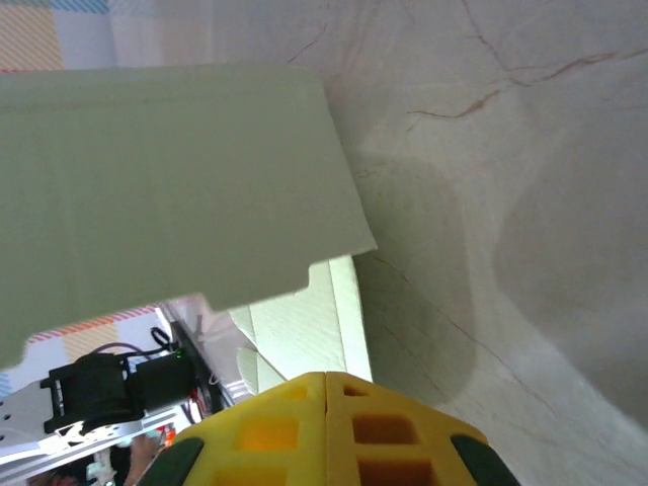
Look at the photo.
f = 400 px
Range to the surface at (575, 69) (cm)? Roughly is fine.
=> 8 centimetres
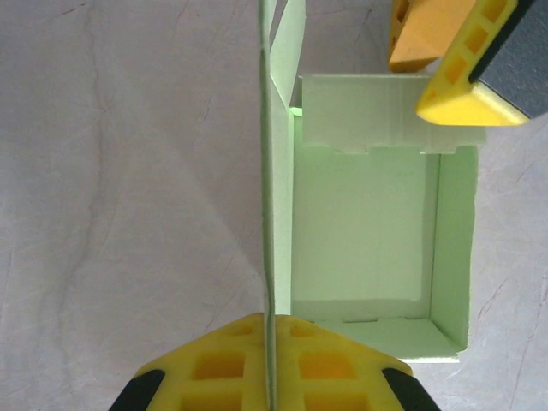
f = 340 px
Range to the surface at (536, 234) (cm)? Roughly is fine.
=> 23 centimetres
